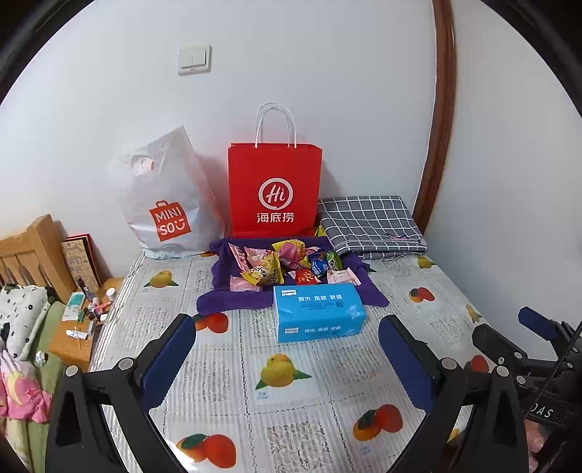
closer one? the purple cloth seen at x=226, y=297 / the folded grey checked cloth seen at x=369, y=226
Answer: purple cloth
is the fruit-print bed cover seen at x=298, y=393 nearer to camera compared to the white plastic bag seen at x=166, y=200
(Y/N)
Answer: Y
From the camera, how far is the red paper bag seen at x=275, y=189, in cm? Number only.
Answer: 53.1
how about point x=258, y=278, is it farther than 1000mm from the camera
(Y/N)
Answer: N
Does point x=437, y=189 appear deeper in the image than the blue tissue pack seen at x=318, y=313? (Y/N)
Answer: Y
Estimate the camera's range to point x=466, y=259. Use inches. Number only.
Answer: 22.8
